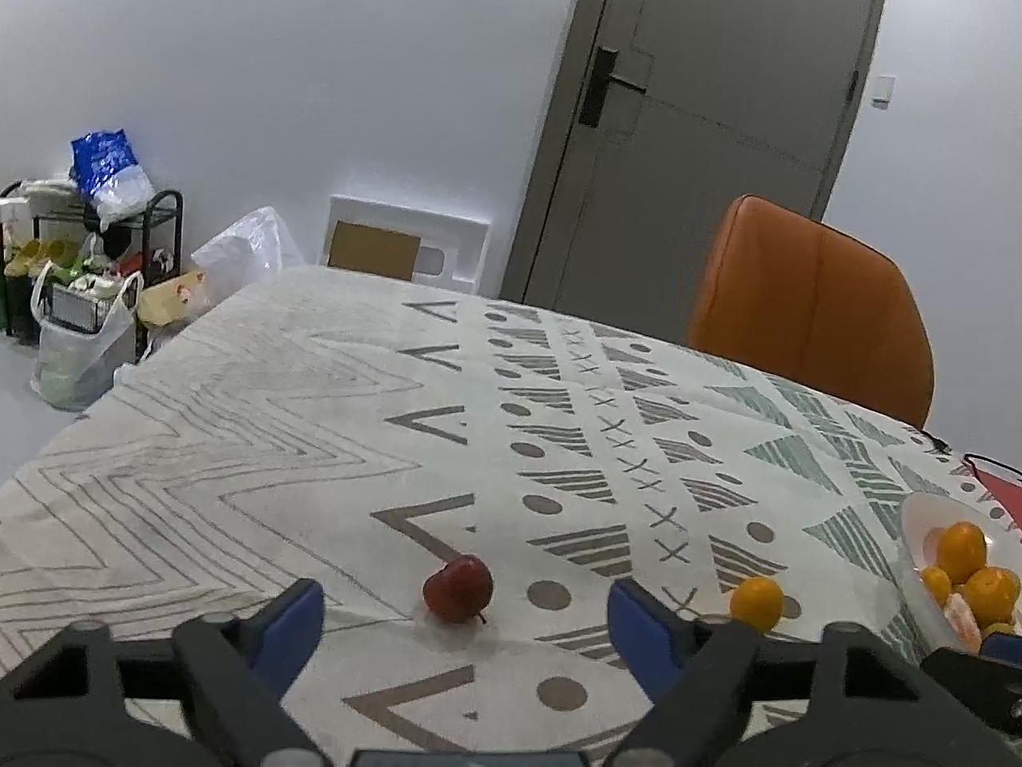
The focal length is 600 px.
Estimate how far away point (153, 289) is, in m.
1.44
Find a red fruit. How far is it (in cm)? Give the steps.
Location: (454, 594)
Endpoints: (433, 612), (488, 570)
Span in pixels = sqrt((488 - 433)^2 + (612 - 570)^2) = 69 px
True span: about 2.4 cm
Depth = focal length * true span / span in pixels = 600 * 2.4 / 69 = 20.9 cm
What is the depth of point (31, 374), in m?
1.44
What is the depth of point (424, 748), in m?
0.17
